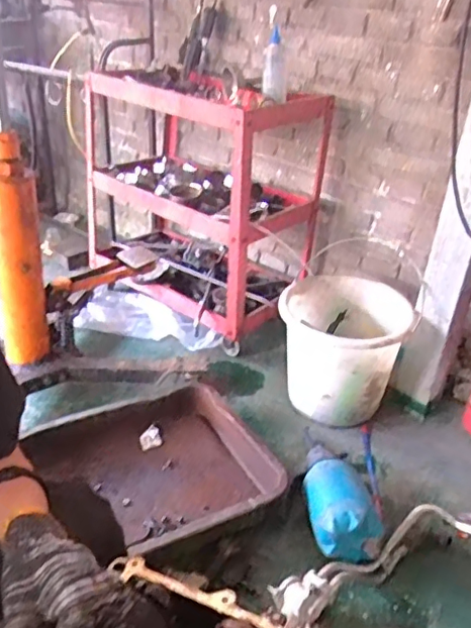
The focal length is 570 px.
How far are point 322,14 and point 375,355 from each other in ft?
3.255

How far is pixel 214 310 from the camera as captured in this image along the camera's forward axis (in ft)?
5.987

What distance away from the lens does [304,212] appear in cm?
186.4

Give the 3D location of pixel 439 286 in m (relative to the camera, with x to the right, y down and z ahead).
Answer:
(0.519, -0.071, 1.467)

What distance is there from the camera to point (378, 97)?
1.665m

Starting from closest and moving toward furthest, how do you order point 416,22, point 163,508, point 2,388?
point 2,388 → point 163,508 → point 416,22

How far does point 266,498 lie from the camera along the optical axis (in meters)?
1.228

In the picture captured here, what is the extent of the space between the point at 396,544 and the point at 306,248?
3.414ft

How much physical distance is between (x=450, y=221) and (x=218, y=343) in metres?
0.783

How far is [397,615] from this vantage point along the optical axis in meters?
1.102

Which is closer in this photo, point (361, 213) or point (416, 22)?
point (416, 22)

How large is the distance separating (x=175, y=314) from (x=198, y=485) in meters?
0.707

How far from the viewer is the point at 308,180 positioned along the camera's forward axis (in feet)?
6.301

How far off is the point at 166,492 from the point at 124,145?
5.485ft

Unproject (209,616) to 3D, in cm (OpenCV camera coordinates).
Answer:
(-2.3, 27.1, 51.2)

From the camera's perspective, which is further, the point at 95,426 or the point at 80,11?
the point at 80,11

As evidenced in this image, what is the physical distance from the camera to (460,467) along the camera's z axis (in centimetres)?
148.5

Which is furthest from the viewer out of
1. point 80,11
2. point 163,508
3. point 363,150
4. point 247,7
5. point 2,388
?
point 80,11

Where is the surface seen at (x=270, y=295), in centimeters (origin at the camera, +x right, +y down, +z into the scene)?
(12.0, -6.4, 197.0)

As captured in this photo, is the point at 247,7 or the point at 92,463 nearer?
the point at 92,463

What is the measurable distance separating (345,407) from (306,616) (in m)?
0.608

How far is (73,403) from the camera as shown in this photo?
1.593 m

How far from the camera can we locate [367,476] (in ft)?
4.583
